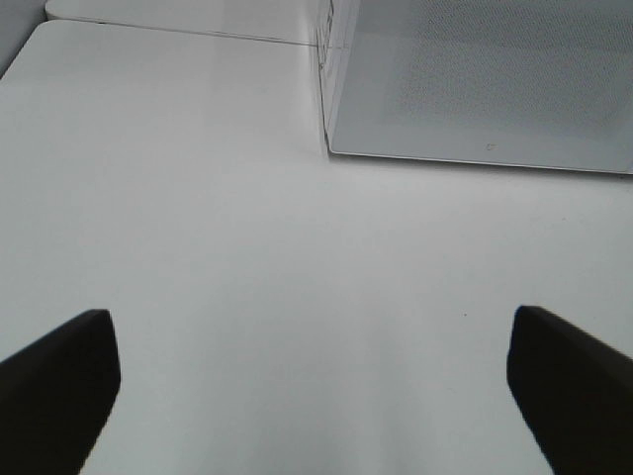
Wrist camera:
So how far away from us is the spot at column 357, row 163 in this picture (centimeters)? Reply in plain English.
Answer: The estimated depth of the spot at column 357, row 163 from the camera is 50 cm.
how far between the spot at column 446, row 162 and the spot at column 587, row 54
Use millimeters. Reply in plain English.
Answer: In the real scene, the spot at column 446, row 162 and the spot at column 587, row 54 are separated by 157 mm, point to point.
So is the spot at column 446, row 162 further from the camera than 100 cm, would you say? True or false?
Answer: false
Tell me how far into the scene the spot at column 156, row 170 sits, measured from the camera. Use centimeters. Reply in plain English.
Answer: Looking through the camera, the spot at column 156, row 170 is about 47 cm away.
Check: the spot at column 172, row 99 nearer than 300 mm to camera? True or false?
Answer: false
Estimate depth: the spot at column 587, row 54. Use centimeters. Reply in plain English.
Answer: In this image, the depth of the spot at column 587, row 54 is roughly 42 cm.
